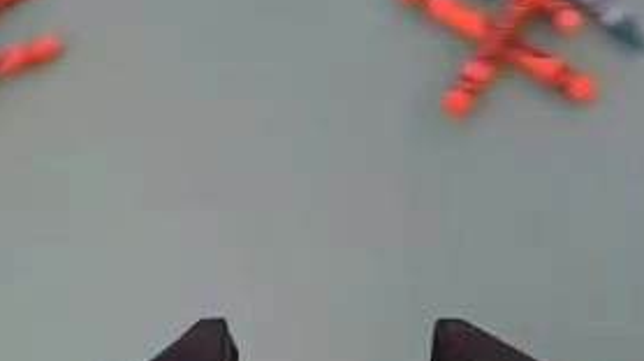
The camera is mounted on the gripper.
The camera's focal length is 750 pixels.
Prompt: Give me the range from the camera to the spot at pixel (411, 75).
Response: It's roughly 11.5 inches from the lens.

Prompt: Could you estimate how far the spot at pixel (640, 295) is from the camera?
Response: Its depth is about 10.3 inches.

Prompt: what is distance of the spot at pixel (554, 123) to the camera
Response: About 11.0 inches from the camera.

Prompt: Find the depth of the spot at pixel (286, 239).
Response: Close to 11.1 inches.

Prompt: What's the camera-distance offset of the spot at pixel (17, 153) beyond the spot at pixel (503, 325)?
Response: It's 1.6 inches deeper.

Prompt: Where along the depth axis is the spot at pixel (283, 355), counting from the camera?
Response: I'd say 10.7 inches.

